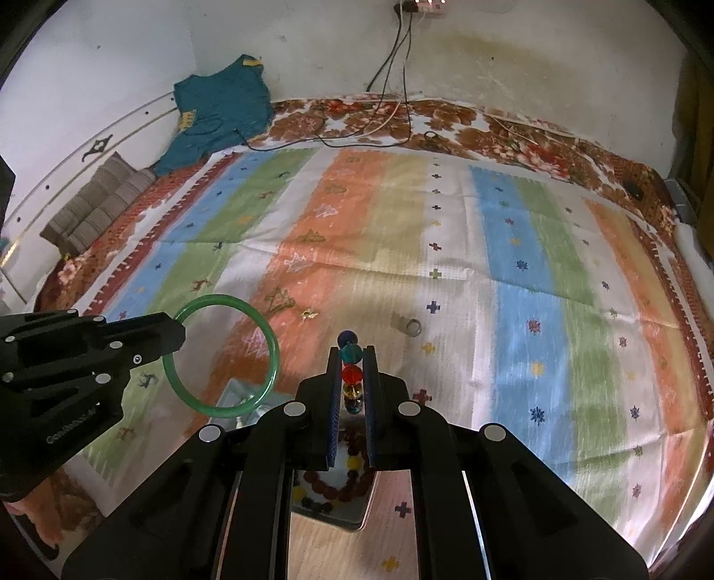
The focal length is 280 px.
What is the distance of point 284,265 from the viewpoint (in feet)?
1.242

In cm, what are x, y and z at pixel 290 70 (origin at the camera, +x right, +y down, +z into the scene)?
(-25.2, -85.1, 78.2)

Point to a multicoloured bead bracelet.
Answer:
[351, 374]

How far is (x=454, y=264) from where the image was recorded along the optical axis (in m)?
0.366

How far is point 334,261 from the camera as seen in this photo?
1.254 feet

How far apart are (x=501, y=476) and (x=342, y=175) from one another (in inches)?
22.28

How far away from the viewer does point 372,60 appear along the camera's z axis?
70.1 centimetres

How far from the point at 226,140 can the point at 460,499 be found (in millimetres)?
951

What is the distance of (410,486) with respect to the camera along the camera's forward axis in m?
0.195

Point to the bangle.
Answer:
(268, 357)

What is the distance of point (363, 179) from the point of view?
52.1 cm

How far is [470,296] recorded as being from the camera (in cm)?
32.9

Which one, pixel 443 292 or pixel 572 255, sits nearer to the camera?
pixel 443 292

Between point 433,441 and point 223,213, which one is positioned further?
point 223,213

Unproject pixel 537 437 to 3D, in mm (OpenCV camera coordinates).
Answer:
(191, 153, 213)

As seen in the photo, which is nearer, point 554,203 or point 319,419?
point 319,419

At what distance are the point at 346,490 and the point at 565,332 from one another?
1.072ft

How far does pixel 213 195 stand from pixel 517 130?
892 millimetres

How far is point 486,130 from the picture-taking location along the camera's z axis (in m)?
0.669

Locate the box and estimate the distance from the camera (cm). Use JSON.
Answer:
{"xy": [339, 513], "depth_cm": 18.4}
